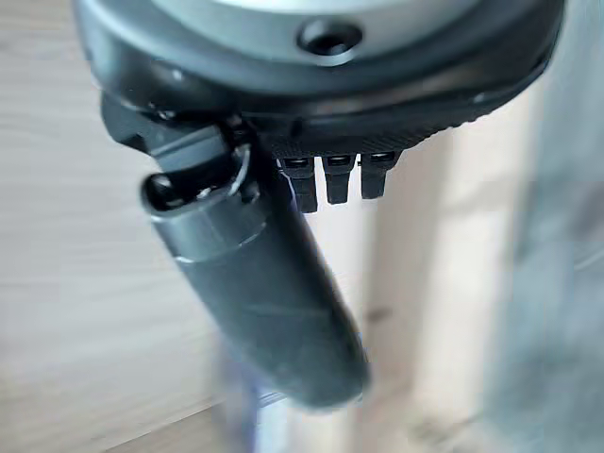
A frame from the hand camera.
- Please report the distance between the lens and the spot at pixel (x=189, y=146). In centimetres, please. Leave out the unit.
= 5.9
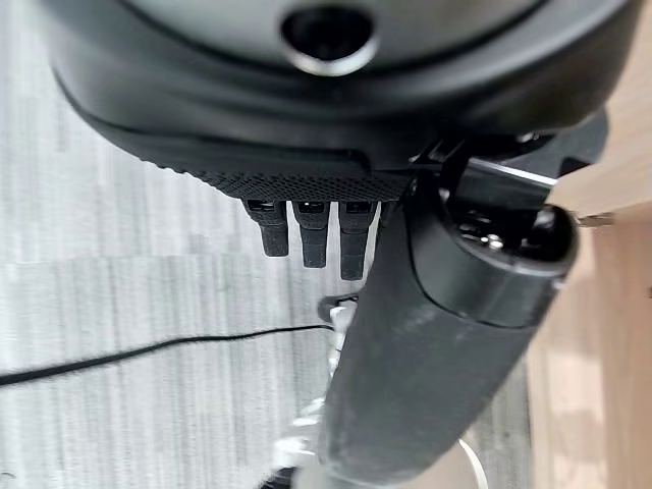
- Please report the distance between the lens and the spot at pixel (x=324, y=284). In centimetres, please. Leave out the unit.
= 65.0
